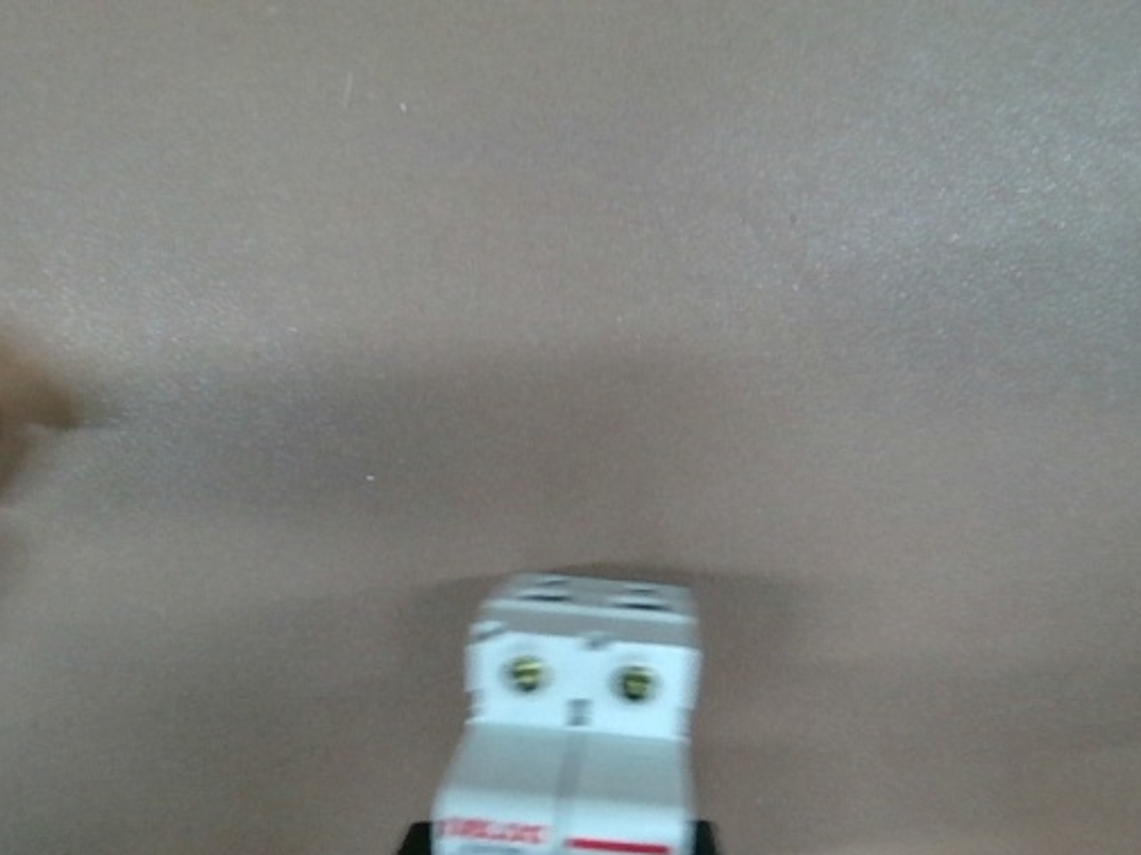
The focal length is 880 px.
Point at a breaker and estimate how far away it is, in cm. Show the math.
Pixel: (561, 810)
Endpoints: (433, 825), (690, 834)
Apparent size = √((690 − 433)² + (834 − 825)²) = 257 px
Physical size ≈ 3.6 cm
Distance = focal length × physical size ÷ apparent size = 880 × 3.6 ÷ 257 = 12.3 cm
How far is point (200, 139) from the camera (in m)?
0.16
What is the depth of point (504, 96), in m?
0.16
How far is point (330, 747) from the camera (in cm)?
19.0
